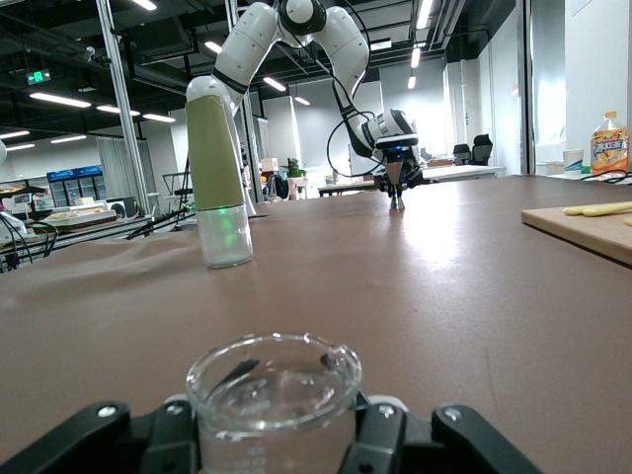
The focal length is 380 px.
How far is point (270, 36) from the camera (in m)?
0.95
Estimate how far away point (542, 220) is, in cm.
51.8
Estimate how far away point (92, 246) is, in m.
0.78
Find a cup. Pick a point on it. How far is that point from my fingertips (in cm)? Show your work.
Where the fingertips would meet: pixel (293, 377), depth: about 16.4 cm
Cup: pixel (273, 395), depth: about 13.4 cm
Ahead = object depth - fingertip depth = 13.4 - 16.4 = -3.0 cm
Right of the fingertips: about -0.5 cm
Down from the fingertips: about -0.5 cm
Total distance = sqrt(ahead^2 + right^2 + down^2) = sqrt((-3.0)^2 + (-0.5)^2 + (-0.5)^2) = 3.1 cm
